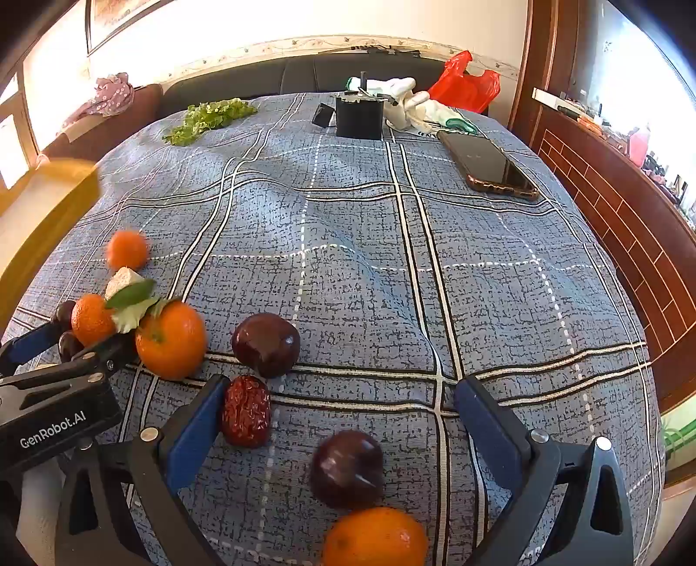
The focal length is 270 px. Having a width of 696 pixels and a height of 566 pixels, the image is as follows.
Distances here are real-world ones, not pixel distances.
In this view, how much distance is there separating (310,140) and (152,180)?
0.653 feet

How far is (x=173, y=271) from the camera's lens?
15.3 cm

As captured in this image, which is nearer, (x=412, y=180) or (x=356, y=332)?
(x=356, y=332)

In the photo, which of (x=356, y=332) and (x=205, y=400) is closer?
(x=205, y=400)

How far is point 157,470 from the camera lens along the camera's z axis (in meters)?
0.04

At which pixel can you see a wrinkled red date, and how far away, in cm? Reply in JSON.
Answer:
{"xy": [246, 412], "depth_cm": 9.2}

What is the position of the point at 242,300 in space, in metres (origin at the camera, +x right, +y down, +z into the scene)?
(-0.055, 0.000, 0.139)

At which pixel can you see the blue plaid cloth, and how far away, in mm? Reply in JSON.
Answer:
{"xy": [370, 244], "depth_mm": 163}

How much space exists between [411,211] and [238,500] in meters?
0.20

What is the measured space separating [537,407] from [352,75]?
1.45 m

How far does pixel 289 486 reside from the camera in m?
0.09

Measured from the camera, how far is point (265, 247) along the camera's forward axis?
0.16 meters

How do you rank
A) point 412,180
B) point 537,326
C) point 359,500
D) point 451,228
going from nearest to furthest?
point 359,500 < point 537,326 < point 451,228 < point 412,180

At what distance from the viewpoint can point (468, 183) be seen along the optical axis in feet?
0.67

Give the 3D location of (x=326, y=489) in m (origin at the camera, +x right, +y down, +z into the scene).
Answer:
(-0.006, 0.062, 0.073)

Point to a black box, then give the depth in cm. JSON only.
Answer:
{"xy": [360, 116], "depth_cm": 25.0}

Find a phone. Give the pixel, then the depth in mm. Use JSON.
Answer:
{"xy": [492, 168], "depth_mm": 213}

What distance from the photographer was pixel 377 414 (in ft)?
0.33

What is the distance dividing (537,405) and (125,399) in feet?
0.68

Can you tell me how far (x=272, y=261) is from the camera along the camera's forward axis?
0.16m

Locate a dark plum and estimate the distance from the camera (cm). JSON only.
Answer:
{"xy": [347, 470], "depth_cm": 7.4}

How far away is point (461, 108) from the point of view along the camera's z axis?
0.76 m

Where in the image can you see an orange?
(374, 540)
